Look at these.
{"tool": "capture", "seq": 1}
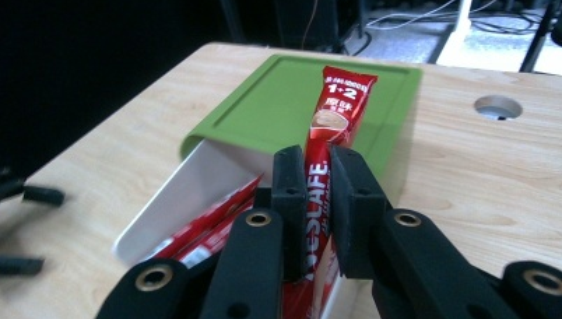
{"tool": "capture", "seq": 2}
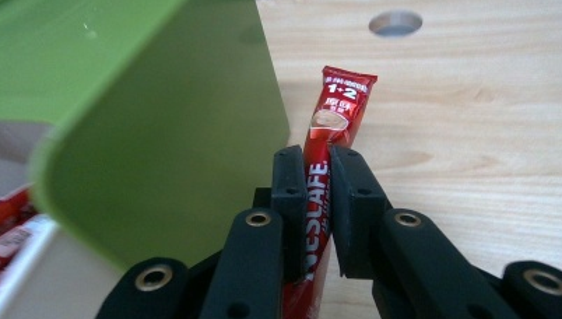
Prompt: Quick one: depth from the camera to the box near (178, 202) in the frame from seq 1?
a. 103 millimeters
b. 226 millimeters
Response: b

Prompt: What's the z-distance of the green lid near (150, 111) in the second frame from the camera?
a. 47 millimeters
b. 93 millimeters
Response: b

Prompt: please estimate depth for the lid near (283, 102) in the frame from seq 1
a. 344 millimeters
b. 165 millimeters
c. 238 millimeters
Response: c

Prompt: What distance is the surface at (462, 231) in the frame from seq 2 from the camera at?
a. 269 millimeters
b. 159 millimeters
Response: b

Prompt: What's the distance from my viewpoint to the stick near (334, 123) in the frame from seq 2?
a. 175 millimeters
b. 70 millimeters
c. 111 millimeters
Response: c

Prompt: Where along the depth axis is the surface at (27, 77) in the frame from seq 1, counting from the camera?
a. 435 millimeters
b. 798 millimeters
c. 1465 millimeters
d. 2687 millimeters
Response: b

